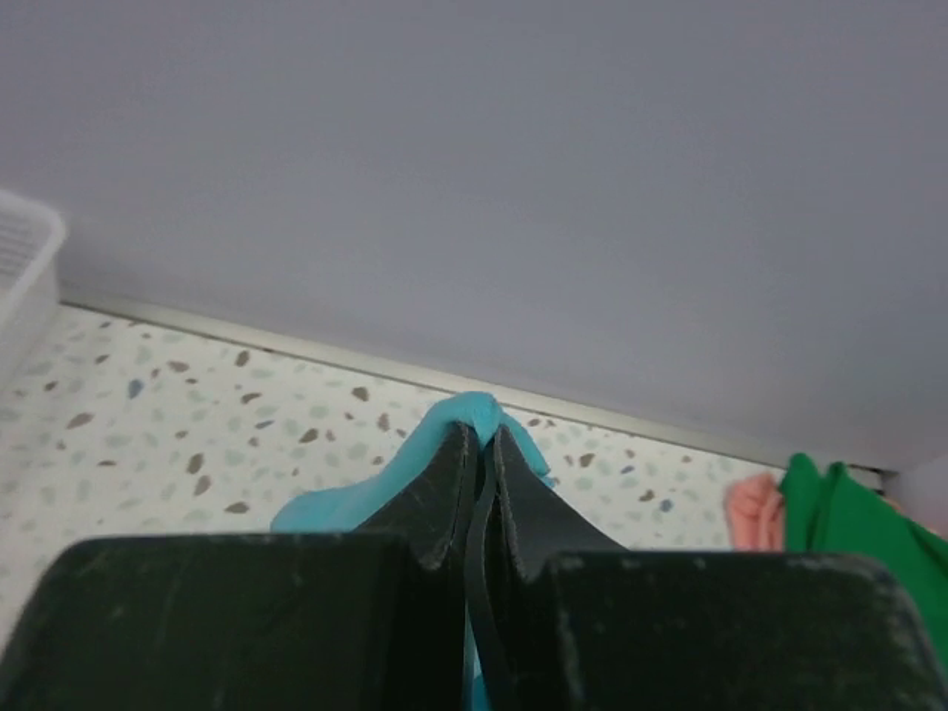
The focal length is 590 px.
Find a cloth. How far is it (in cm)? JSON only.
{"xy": [751, 499], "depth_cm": 62.2}
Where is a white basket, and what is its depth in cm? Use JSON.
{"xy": [31, 228], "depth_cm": 53.5}
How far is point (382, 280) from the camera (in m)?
0.55
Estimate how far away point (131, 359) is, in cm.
58.3
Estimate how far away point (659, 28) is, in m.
0.33
